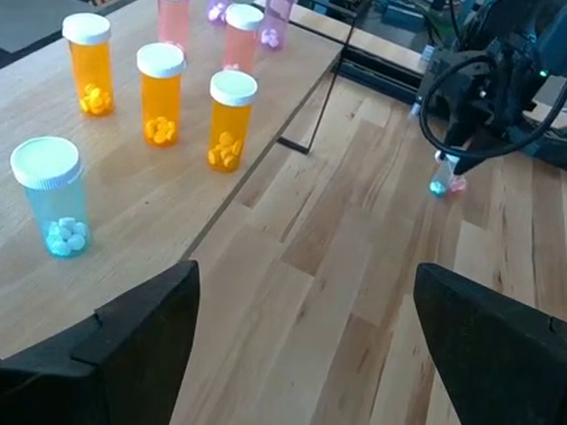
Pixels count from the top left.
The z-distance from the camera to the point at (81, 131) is 27.5 centimetres.
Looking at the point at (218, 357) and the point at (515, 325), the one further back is the point at (218, 357).
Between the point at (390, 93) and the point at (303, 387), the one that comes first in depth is the point at (303, 387).
